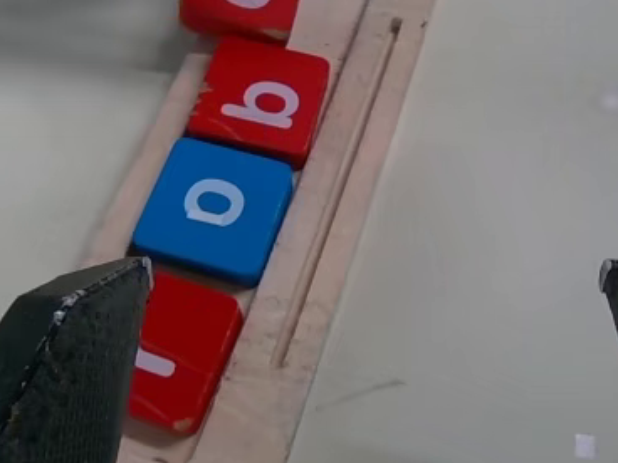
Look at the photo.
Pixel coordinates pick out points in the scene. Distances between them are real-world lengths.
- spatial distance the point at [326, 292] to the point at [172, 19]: 0.10 m
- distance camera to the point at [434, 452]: 0.14 m
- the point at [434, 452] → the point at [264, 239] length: 0.06 m
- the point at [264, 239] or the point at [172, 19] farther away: The point at [172, 19]
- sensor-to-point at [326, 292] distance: 0.15 m
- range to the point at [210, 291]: 0.15 m
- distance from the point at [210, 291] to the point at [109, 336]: 0.06 m
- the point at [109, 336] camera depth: 0.09 m
